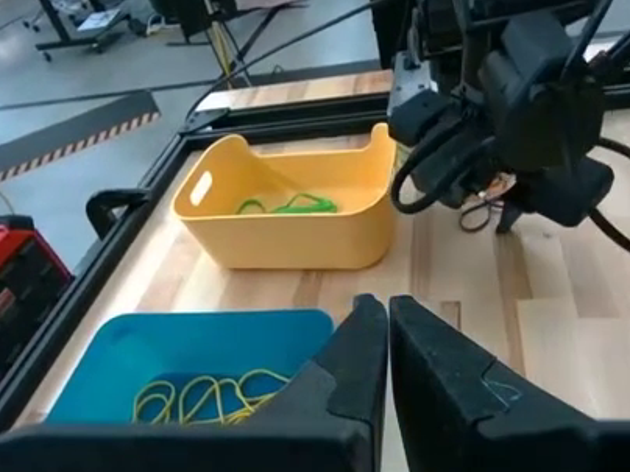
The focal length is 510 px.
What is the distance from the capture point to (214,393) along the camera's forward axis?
39.9 centimetres

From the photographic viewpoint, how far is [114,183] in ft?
8.138

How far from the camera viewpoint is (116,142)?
9.232 ft

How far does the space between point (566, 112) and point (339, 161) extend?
28.8cm

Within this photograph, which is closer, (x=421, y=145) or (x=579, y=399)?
(x=579, y=399)

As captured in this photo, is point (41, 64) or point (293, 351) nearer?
point (293, 351)

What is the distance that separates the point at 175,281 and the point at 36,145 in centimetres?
299.6

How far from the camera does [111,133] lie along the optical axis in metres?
2.938

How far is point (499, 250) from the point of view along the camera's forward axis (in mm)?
442

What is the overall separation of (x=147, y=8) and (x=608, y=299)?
4.807 meters

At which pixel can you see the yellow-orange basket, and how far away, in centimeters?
(290, 220), 42.1 centimeters

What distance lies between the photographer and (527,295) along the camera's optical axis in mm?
399

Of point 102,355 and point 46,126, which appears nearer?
point 102,355

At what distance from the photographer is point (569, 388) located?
33.4 cm

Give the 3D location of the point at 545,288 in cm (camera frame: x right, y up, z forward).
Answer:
(18.6, -4.3, 39.9)

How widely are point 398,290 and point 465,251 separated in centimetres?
7.3

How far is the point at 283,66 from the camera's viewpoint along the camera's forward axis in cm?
305.8

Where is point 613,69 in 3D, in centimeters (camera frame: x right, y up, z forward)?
(32.9, 18.4, 53.3)
